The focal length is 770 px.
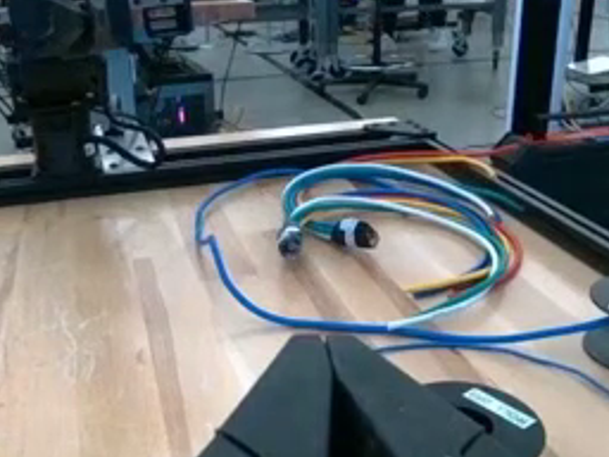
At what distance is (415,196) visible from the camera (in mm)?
693

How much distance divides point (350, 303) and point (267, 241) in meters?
0.125

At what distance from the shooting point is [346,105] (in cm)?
415.6

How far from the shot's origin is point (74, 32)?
1.663 feet

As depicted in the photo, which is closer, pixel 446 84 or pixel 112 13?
pixel 112 13

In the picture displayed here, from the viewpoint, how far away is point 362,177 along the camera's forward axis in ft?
2.446

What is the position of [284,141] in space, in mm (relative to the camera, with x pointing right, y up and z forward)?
(-23, 92, 823)

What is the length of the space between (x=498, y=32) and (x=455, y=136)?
6.259 feet

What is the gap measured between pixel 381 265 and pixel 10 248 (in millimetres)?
298

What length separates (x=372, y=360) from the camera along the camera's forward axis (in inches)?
3.72

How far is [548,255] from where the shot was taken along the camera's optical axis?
579mm

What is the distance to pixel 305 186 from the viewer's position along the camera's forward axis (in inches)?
28.63

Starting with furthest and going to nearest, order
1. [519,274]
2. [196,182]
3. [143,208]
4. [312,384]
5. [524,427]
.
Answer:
[196,182], [143,208], [519,274], [524,427], [312,384]

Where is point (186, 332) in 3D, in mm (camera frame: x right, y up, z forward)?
(-75, -66, 483)

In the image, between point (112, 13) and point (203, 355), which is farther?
point (112, 13)

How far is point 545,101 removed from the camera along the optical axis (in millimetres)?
2530

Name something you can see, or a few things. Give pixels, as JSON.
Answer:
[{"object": "thin bluish cord", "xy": [293, 322]}]

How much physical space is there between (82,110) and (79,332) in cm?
29.8
